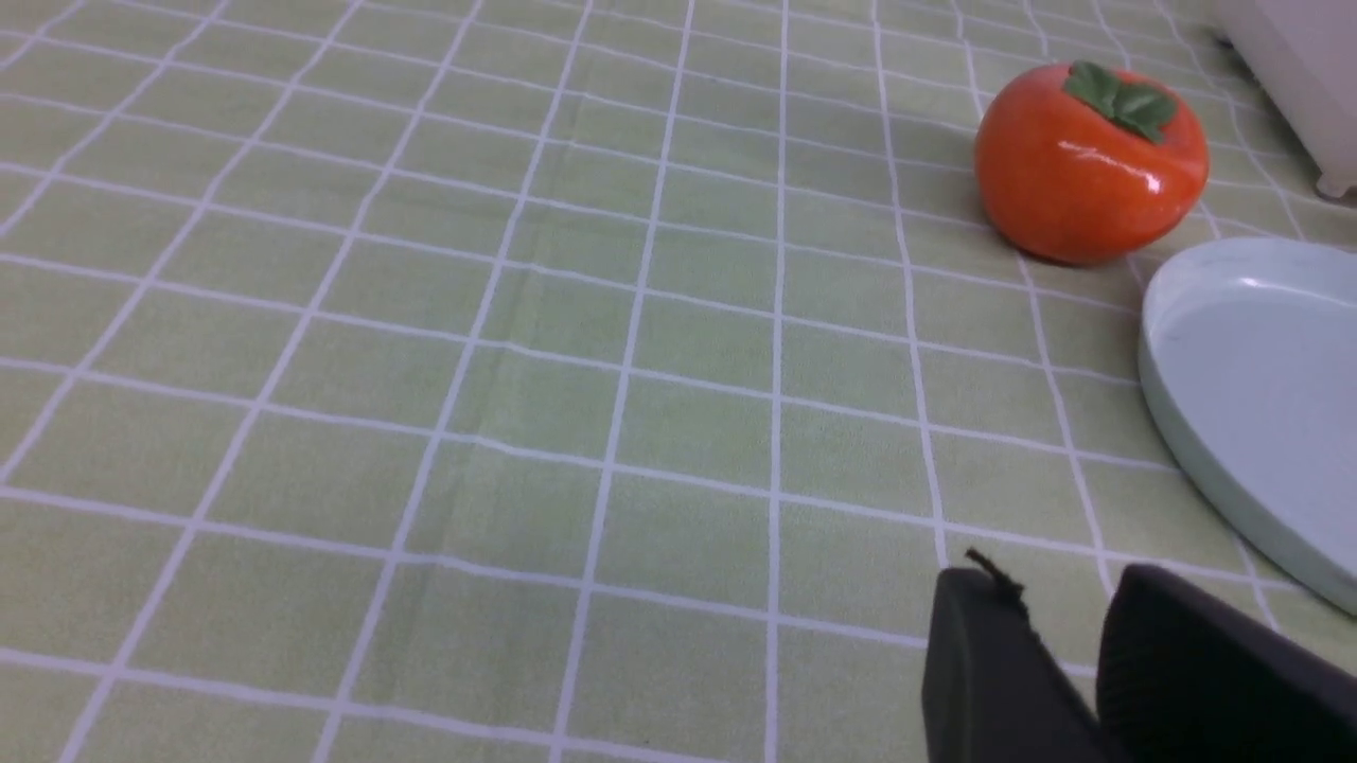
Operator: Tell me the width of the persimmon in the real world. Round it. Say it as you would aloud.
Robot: eight centimetres
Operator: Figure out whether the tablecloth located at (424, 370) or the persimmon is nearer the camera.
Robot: the tablecloth
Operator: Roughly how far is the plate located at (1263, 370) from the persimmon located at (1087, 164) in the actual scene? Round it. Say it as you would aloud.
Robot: nine centimetres
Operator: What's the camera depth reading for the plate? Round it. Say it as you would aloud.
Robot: thirty-two centimetres
